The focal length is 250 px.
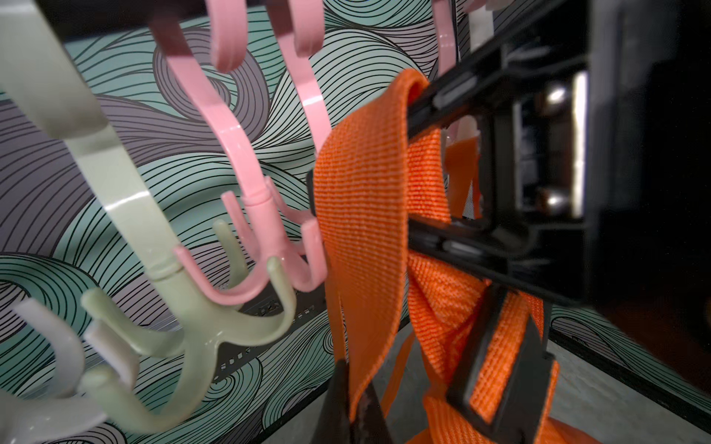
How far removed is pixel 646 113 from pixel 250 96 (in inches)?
19.73

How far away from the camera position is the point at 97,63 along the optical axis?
1.127 feet

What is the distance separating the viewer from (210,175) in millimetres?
450

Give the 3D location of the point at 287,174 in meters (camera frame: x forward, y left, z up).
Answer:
(0.518, 0.133, 0.102)

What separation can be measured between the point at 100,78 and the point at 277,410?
0.747 m

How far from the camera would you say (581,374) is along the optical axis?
55.2 centimetres

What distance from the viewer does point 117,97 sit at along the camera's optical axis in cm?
36.3

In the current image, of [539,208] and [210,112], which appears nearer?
[539,208]

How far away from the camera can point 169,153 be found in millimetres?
411

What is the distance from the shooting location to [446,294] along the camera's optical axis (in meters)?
0.089

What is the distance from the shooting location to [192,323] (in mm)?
94

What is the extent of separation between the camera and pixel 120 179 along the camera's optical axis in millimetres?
76

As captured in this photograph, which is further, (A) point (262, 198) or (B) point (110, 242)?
(B) point (110, 242)

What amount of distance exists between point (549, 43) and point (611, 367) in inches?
33.70

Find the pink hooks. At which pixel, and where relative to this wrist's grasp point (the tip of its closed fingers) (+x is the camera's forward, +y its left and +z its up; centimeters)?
[250, 192], offset (0.4, 4.0, 6.3)

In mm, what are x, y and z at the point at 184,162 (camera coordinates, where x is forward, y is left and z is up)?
(426, 283, 103)

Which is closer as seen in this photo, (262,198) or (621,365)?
(262,198)
